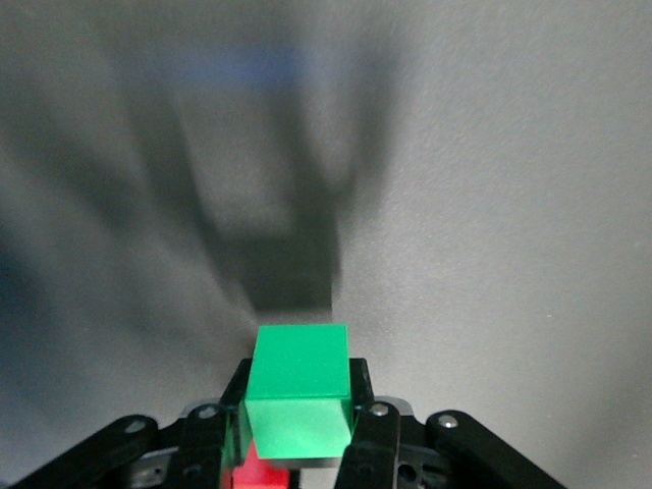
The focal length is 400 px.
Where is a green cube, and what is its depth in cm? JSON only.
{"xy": [297, 399], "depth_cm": 12.8}
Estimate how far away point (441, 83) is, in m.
0.12
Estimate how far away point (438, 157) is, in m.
0.14
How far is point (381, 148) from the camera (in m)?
0.14
